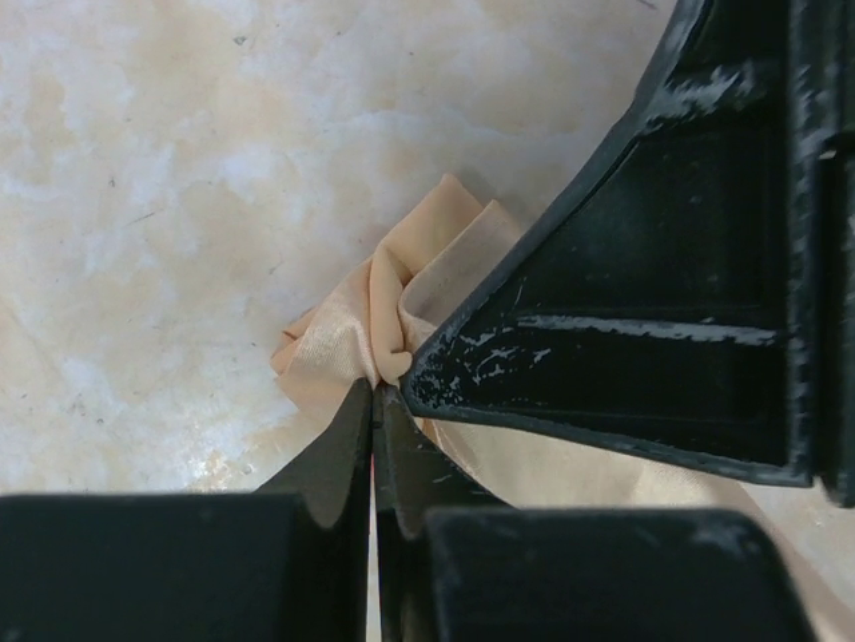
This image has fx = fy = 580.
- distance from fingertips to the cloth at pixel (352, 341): 16 mm
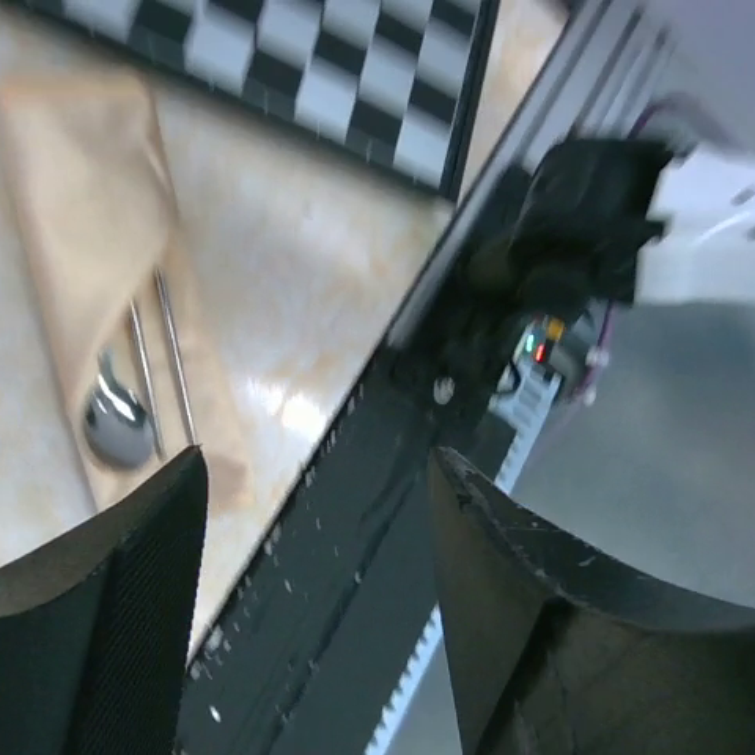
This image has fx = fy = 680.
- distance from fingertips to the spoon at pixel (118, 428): 235 mm
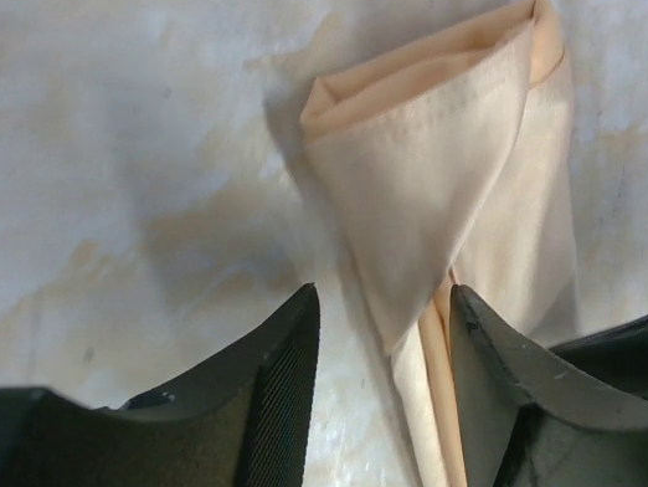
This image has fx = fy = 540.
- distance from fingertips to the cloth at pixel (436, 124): 49 mm
